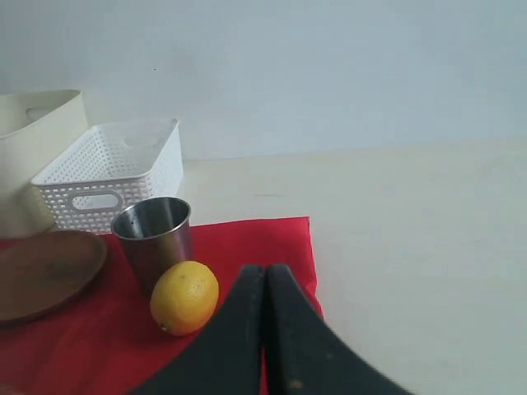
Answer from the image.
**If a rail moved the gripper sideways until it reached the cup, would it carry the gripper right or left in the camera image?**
left

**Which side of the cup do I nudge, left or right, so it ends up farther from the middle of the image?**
right

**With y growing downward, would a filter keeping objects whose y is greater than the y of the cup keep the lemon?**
yes

